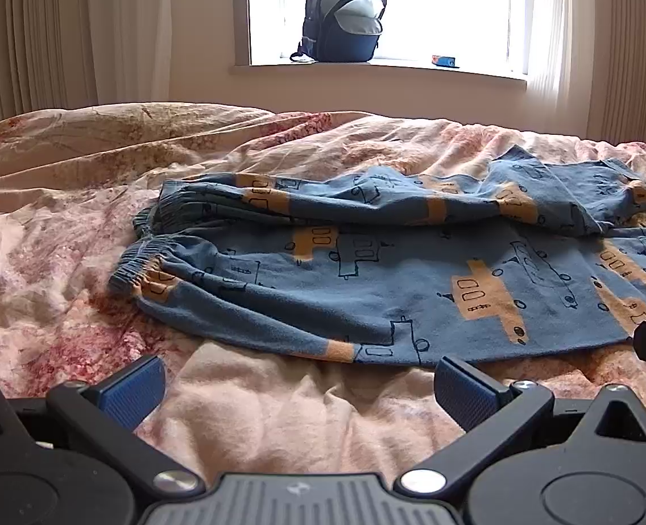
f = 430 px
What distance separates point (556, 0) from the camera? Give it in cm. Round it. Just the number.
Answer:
131
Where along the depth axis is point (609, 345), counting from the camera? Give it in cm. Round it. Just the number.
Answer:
25
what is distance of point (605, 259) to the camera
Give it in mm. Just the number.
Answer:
332
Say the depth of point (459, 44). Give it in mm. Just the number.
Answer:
2089
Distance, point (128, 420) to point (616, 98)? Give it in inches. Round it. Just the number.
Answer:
79
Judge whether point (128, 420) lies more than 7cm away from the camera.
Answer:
yes
